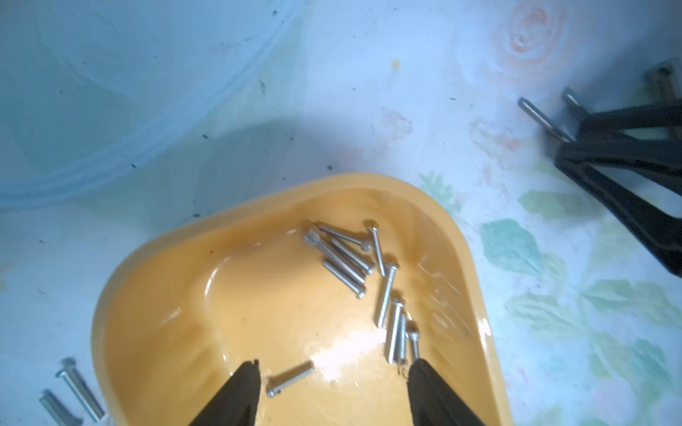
<question>Does the end effector need a leftward or rightward shift to align with the thin silver-grey metal screw at pixel column 304, row 370?</question>
<answer>I'm going with left.</answer>
<question>How far from the camera would you say the thin silver-grey metal screw at pixel column 304, row 370 is?</question>
<answer>Depth: 16.5 cm.</answer>
<question>My camera shows the thin silver-grey metal screw at pixel column 304, row 370; should I move up or down in this frame to point straight at it?</question>
<answer>Shift down, then it points at the thin silver-grey metal screw at pixel column 304, row 370.</answer>
